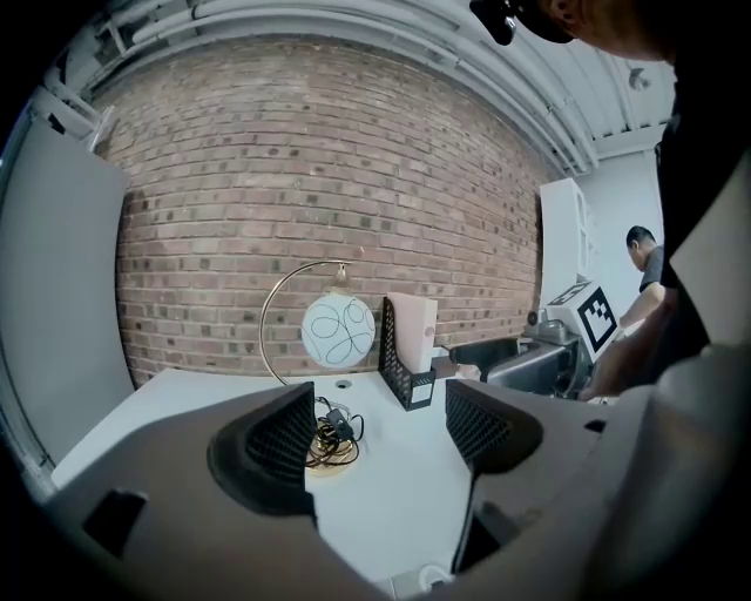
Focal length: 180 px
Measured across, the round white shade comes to 11.5 cm.
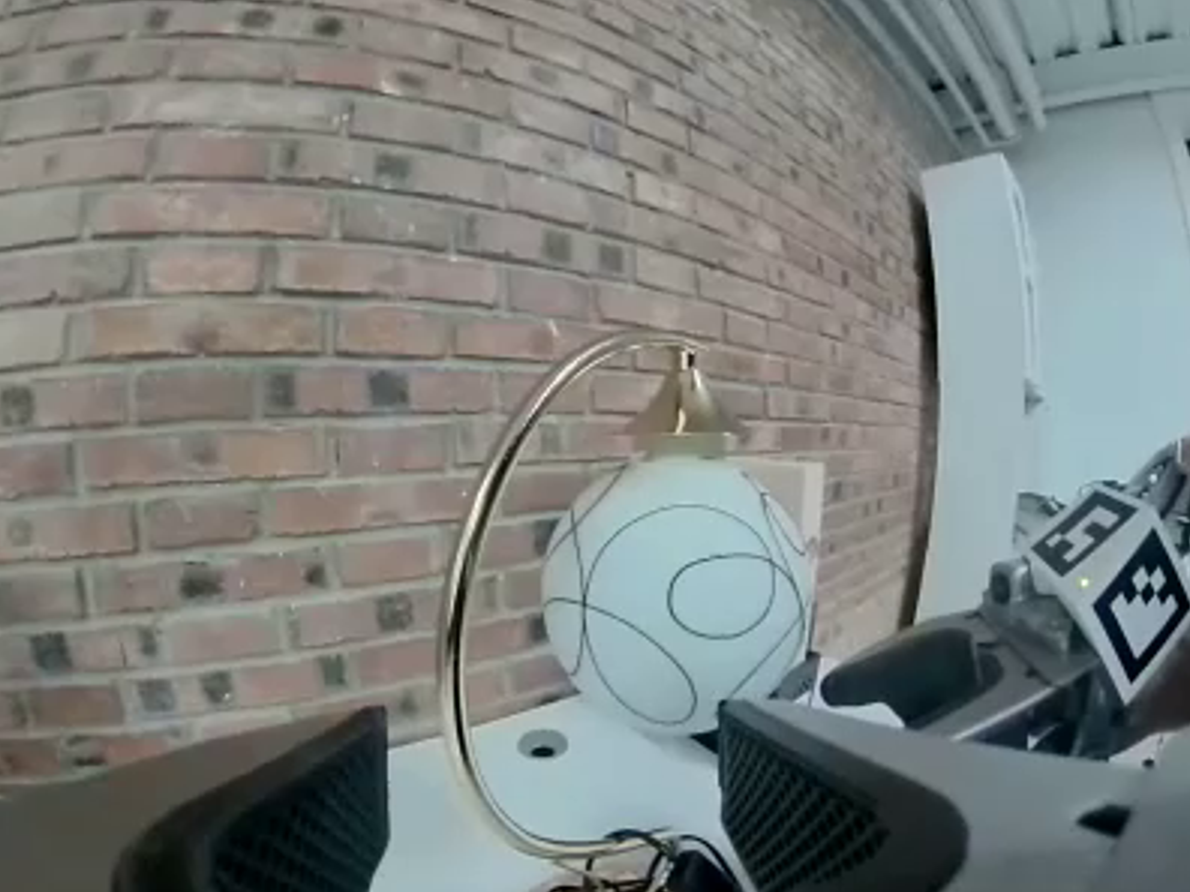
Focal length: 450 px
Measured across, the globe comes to 11.0 cm.
